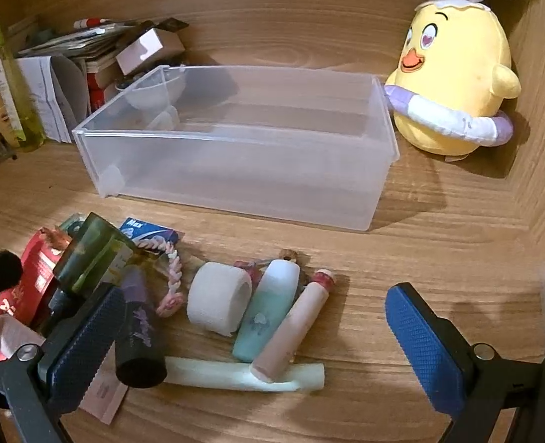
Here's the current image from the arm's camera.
camera to pixel column 200, row 303 distance pls
Measure in mm. A rough figure will do. Number only.
161
Is the camera closer to pixel column 293, row 310 than to pixel column 129, row 124?
yes
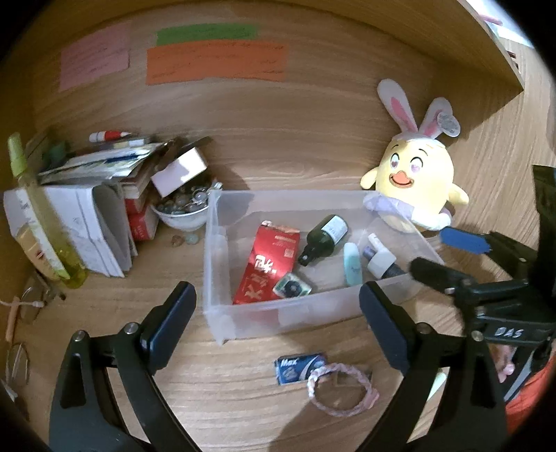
camera to pixel column 139, row 85 distance pls
Measure in mm. A rough figure will do. Number only.
216
Is the camera closer to pixel column 288, row 80 than to pixel column 361, row 106?
yes
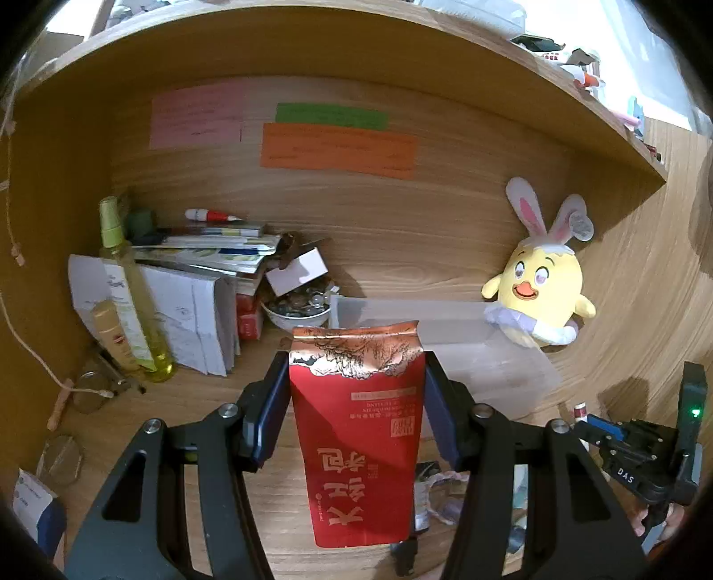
camera to pixel column 270, row 511 distance pls
Measure in mm. A rough figure will do. Number only.
171
Is the camera closer to pixel column 498, row 425 than to pixel column 328, row 76?
yes
